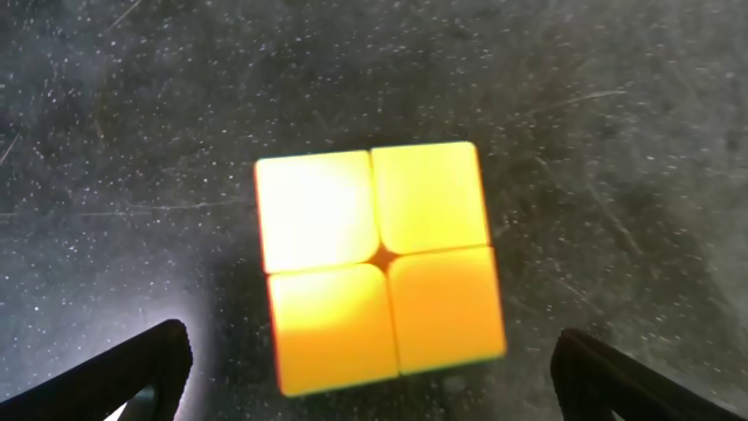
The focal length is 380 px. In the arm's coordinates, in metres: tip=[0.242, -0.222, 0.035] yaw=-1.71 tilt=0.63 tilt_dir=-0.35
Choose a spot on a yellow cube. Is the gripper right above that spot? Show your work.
Yellow cube: at (380, 268)
Going straight down, the gripper lands at: (373, 331)
Gap right in the picture ≈ -0.001 m
Gap up in the picture ≈ 0.016 m
Picture right, in the arm's axes = (cos(yaw), sin(yaw)) = (cos(-1.71), sin(-1.71)) = (-0.139, -0.990)
Picture up, in the arm's axes = (-sin(yaw), cos(yaw)) = (0.990, -0.139)
Move = gap right · picture right + gap up · picture up = -0.001 · (-0.139, -0.990) + 0.016 · (0.990, -0.139) = (0.016, -0.001) m
New position = tip + move = (0.242, -0.222) + (0.016, -0.001) = (0.258, -0.223) m
Distance to move = √(0.016² + (-0.001)²) = 0.016 m
Lined up (within 0.02 m)? 0.016 < 0.02, so yes
